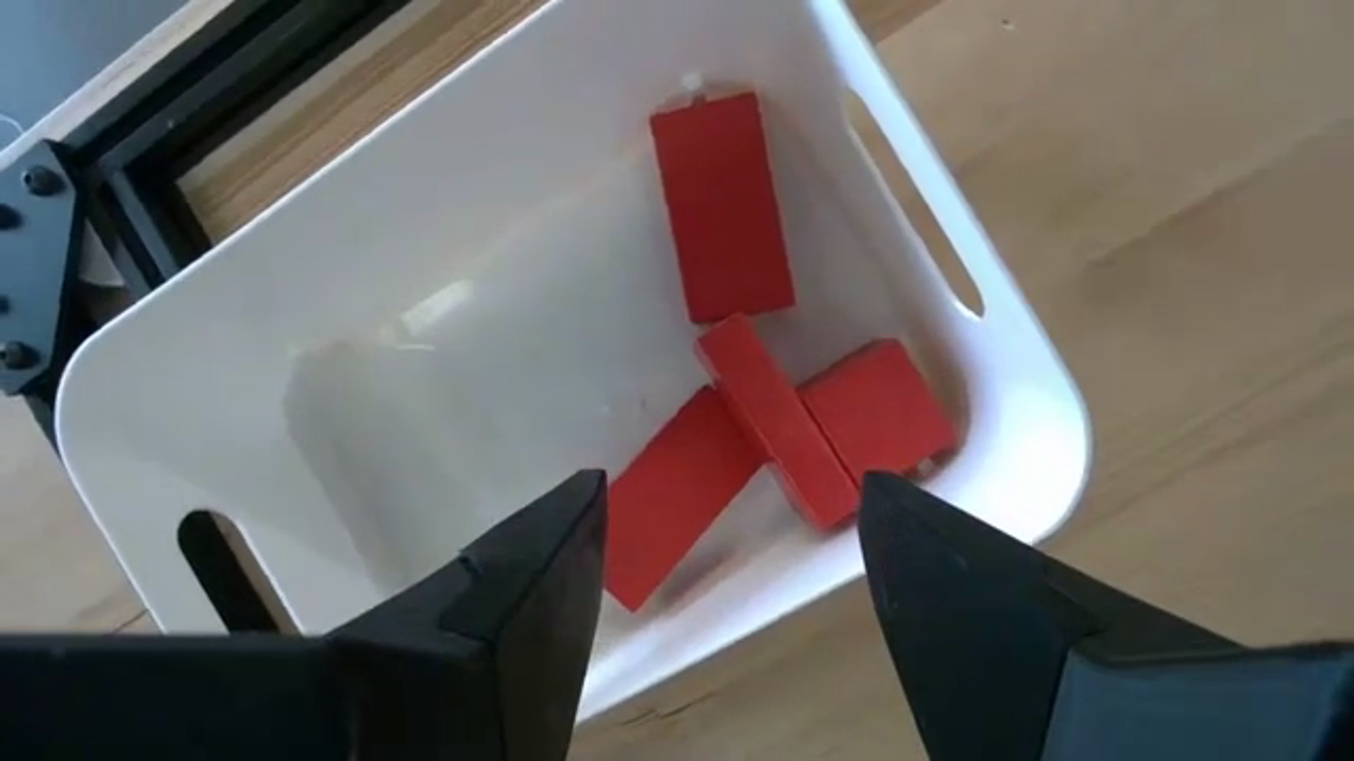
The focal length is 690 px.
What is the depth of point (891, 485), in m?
0.100
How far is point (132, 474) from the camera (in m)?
0.165
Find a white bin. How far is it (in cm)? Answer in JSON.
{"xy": [415, 349], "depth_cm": 22.6}
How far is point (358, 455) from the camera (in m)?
0.228
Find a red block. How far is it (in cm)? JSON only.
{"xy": [707, 134], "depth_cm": 19.3}
